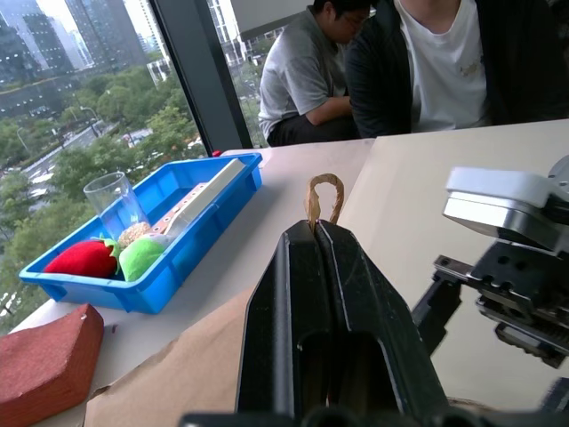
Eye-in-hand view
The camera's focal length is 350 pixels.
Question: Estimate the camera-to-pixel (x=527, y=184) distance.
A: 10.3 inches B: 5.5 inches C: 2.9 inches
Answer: B

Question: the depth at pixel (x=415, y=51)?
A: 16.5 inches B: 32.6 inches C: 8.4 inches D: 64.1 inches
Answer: B

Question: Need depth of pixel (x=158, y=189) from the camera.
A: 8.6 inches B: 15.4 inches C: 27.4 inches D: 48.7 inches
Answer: C

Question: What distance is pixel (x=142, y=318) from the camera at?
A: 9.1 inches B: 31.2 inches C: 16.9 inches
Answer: C

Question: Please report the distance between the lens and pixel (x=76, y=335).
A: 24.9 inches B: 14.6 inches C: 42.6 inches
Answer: B

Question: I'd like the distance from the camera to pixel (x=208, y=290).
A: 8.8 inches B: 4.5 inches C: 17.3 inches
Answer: C

